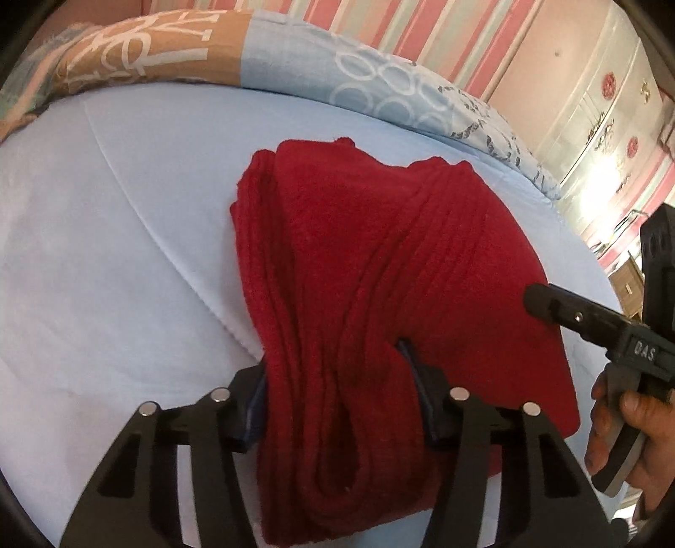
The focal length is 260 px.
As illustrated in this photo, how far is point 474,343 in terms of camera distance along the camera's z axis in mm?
113

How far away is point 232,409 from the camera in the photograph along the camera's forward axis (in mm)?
72

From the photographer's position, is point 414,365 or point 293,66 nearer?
point 414,365

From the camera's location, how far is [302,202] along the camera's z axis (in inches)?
5.14

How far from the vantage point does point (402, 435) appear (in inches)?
3.05

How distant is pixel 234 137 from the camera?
0.848 feet

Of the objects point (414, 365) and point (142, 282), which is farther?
point (142, 282)

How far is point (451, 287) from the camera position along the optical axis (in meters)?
0.117

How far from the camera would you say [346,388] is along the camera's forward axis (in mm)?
92

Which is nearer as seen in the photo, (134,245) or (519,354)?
(519,354)

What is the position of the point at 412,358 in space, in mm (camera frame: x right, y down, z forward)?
(30, 33, 98)

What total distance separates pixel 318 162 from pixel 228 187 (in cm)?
9.4

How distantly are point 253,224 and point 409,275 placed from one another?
0.272 feet

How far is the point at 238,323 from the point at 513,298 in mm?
155

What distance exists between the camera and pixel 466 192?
0.163m

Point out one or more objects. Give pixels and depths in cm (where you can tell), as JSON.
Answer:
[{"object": "pale blue quilted bed sheet", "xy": [105, 261]}, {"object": "red garment", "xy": [371, 269], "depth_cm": 11.4}]

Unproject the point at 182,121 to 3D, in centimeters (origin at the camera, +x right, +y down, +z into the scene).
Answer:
(-20.7, -20.7, 25.4)

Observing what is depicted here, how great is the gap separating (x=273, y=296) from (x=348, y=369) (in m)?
0.045
